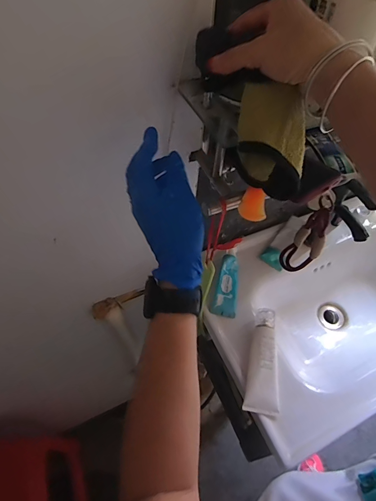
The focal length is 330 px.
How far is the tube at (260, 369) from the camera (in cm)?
57.0
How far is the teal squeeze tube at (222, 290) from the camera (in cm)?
65.7
